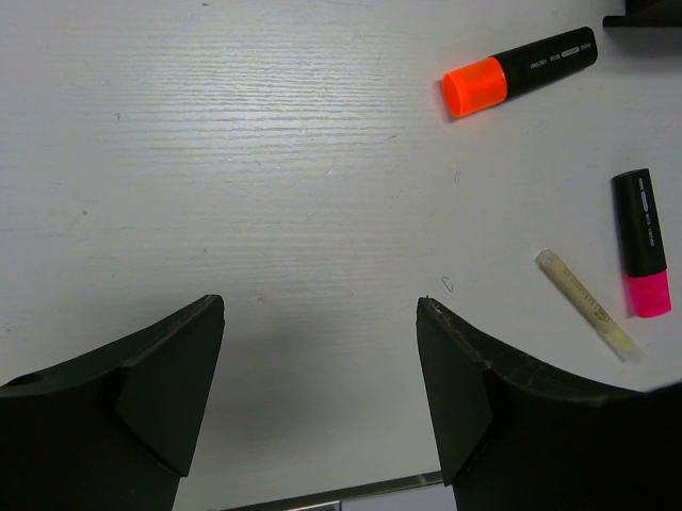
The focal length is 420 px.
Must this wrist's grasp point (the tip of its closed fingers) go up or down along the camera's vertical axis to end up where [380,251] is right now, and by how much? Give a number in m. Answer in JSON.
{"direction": "up", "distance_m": 0.022}

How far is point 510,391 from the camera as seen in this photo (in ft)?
0.229

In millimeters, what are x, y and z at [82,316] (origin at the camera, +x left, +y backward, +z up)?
(136, -226, -31)

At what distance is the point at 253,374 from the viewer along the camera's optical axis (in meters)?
0.252

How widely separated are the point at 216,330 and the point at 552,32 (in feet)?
0.903

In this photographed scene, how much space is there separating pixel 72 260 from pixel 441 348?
0.658ft

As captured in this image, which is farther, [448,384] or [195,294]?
[195,294]

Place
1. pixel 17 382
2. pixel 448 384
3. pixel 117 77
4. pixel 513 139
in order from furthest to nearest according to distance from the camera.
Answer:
1. pixel 513 139
2. pixel 117 77
3. pixel 448 384
4. pixel 17 382

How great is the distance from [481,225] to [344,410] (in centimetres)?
14.9

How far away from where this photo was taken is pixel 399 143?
0.252 meters

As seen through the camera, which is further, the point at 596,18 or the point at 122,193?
the point at 596,18

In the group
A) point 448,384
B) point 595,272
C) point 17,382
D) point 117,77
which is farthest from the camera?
point 595,272

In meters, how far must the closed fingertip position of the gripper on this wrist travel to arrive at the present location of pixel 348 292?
0.110

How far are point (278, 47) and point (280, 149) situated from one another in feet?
0.181

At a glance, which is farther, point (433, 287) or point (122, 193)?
point (433, 287)

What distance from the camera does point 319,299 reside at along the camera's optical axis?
25.4 cm

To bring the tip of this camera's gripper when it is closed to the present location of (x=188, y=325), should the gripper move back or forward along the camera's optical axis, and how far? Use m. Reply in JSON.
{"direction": "back", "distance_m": 0.036}

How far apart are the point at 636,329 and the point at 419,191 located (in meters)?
0.209

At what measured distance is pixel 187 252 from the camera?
0.766 ft

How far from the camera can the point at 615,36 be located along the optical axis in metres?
0.274

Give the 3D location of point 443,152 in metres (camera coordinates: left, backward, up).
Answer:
(-0.069, -0.259, 0.066)

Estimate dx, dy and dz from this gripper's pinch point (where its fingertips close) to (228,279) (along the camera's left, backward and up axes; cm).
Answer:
(5.5, -9.1, 0.5)

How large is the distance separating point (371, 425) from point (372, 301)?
0.084 meters

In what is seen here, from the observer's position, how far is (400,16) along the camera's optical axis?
0.241 metres

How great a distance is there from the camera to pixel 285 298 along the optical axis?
250 millimetres

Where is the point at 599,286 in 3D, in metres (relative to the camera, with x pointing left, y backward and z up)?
(-0.193, -0.300, -0.020)

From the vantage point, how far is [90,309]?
226 millimetres
